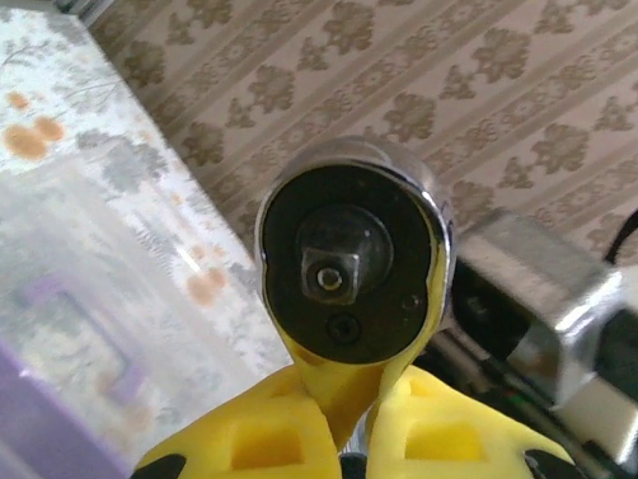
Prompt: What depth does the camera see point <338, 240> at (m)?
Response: about 0.062 m

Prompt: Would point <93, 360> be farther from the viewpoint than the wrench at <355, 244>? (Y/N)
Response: Y

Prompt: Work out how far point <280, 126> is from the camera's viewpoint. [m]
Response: about 0.696 m

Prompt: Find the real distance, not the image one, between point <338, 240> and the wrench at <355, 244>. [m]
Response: about 0.002 m

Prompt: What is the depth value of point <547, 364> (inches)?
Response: about 5.3 in

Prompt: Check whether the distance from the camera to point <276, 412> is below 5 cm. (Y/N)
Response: N

